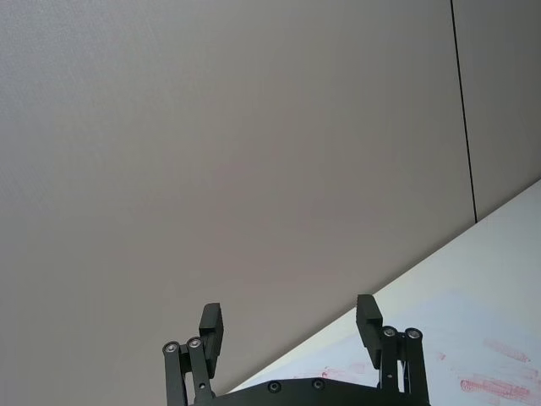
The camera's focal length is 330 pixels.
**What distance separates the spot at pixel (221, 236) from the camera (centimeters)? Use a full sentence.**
The spot at pixel (221, 236) lies at roughly 34.6 cm from the camera.

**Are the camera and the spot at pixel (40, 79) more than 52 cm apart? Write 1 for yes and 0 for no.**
0

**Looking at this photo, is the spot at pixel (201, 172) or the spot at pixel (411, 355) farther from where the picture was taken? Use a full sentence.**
Out of the spot at pixel (201, 172) and the spot at pixel (411, 355), the one further from the camera is the spot at pixel (201, 172).

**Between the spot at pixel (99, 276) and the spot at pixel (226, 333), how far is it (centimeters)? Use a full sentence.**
In the real scene, the spot at pixel (226, 333) and the spot at pixel (99, 276) are separated by 14.7 cm, point to point.

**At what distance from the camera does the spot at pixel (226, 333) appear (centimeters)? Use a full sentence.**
The camera depth at the spot at pixel (226, 333) is 36.3 cm.

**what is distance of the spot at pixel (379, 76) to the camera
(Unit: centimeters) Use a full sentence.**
The range from the camera to the spot at pixel (379, 76) is 42.3 cm.

